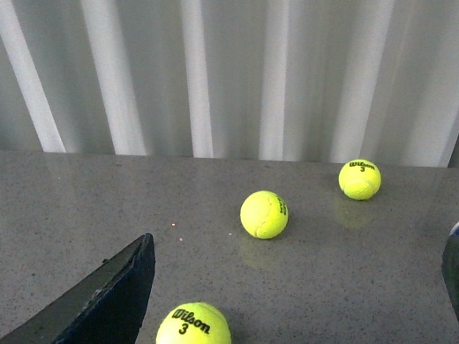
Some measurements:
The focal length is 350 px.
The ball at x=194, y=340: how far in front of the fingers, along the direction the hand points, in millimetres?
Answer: About 115 millimetres, forward only.
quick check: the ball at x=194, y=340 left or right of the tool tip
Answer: Left, I think.
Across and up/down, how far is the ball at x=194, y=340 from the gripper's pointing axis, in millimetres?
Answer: The gripper should go 69 millimetres to the left and 208 millimetres down.
